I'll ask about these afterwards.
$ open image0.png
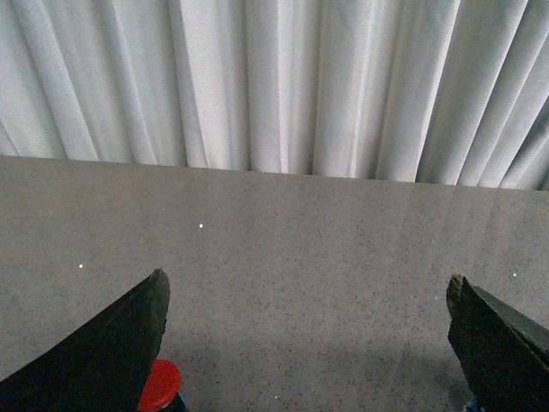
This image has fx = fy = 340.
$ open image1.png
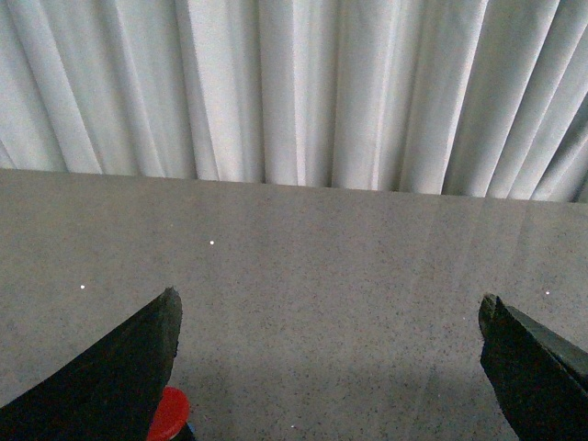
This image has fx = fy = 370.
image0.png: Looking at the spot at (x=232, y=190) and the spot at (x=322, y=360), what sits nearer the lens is the spot at (x=322, y=360).
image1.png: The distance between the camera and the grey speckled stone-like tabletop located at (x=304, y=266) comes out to 504mm.
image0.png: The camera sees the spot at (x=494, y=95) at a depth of 568mm.
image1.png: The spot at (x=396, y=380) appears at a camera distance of 350mm.
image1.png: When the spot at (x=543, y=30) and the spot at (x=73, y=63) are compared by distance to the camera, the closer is the spot at (x=543, y=30).
